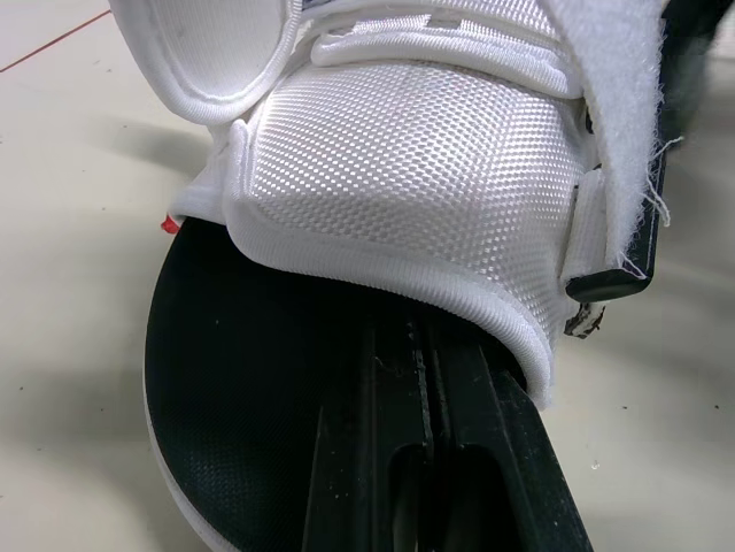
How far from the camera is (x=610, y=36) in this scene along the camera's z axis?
0.231 feet

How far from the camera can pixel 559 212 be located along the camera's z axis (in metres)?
0.08

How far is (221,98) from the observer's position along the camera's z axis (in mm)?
90

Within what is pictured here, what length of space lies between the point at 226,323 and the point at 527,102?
0.229 ft

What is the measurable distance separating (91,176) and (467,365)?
16.2cm

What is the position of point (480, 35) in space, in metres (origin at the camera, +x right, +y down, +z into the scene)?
(0.021, -0.045, 0.083)

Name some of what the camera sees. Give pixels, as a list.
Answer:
- white mesh strap [402,171]

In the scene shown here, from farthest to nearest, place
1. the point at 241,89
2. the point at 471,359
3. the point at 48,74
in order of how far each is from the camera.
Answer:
the point at 48,74
the point at 241,89
the point at 471,359

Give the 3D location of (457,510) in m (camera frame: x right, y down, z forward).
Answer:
(0.011, 0.030, 0.059)

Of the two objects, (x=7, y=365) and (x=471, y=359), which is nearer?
(x=471, y=359)

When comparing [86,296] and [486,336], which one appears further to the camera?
[86,296]

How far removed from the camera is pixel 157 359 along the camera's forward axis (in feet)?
0.29

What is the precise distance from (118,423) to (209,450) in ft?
0.15

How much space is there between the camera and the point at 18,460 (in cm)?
10.5

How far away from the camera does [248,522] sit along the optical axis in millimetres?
75

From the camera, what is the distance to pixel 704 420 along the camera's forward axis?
98 millimetres

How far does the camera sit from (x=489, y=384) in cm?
6.2

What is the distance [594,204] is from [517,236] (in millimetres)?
17
